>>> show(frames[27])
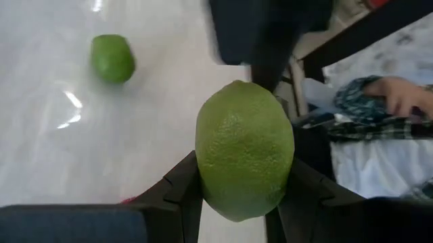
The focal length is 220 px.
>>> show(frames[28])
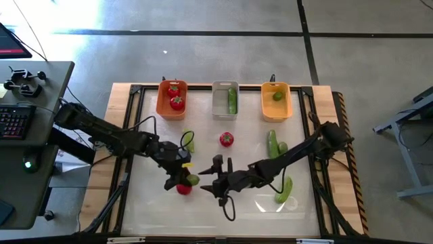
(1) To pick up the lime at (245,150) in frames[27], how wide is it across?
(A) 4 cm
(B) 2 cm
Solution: (A) 4 cm
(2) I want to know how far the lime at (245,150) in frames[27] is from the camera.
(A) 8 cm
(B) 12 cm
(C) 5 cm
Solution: (A) 8 cm
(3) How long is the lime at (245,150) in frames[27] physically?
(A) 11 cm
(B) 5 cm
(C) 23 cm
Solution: (B) 5 cm
